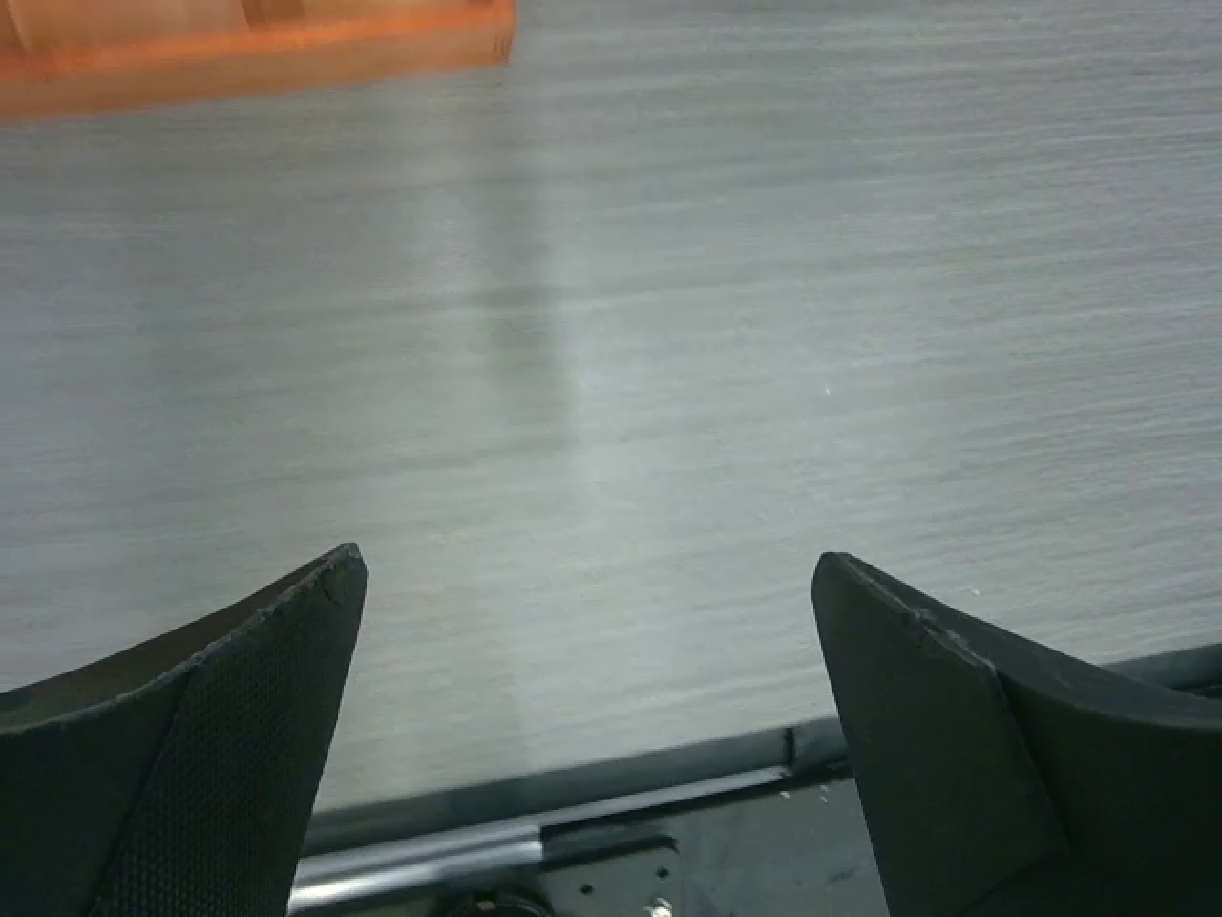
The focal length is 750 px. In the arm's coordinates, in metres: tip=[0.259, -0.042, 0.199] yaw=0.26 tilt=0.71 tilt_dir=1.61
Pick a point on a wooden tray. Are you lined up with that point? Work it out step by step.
Wooden tray: pixel (205, 52)
Spot straight below the gripper: (518, 427)
Gap right in the image: about -0.107 m
Gap up in the image: about 0.136 m
Image right, in the arm's axes = (cos(yaw), sin(yaw)) = (cos(0.26), sin(0.26)) = (0.966, 0.257)
Image up, in the arm's axes = (-sin(yaw), cos(yaw)) = (-0.257, 0.966)
Move = gap right * image right + gap up * image up = -0.107 * (0.966, 0.257) + 0.136 * (-0.257, 0.966) = (-0.138, 0.104) m
Goal = tip + move = (0.259, -0.042) + (-0.138, 0.104) = (0.121, 0.062) m
Distance to move = sqrt((-0.138)^2 + 0.104^2) = 0.173 m
Lined up (within 0.02 m)? 0.173 >= 0.02, so no
